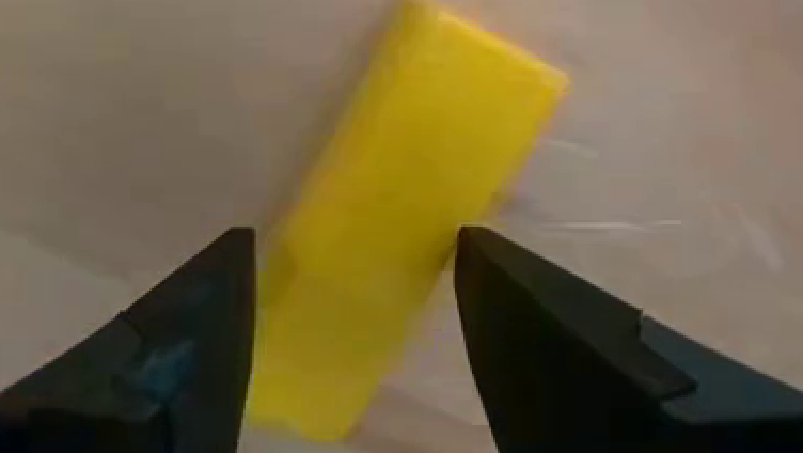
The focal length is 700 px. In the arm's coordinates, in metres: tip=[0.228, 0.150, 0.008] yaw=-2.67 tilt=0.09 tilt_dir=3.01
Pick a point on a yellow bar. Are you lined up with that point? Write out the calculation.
Yellow bar: at (455, 101)
Spot straight below the gripper: (369, 254)
Gap right in the image ≈ 0.013 m
Gap up in the image ≈ 0.025 m
Image right, in the arm's axes = (cos(yaw), sin(yaw)) = (cos(-2.67), sin(-2.67)) = (-0.891, -0.454)
Image up, in the arm's axes = (-sin(yaw), cos(yaw)) = (0.454, -0.891)
Move = gap right × image right + gap up × image up = 0.013 × (-0.891, -0.454) + 0.025 × (0.454, -0.891) = (0.000, -0.028) m
New position = tip + move = (0.228, 0.150) + (0.000, -0.028) = (0.228, 0.122) m
Length of the move = √(0.000² + (-0.028)²) = 0.028 m
Lined up (within 0.02 m)? 0.028 ≥ 0.02, so no
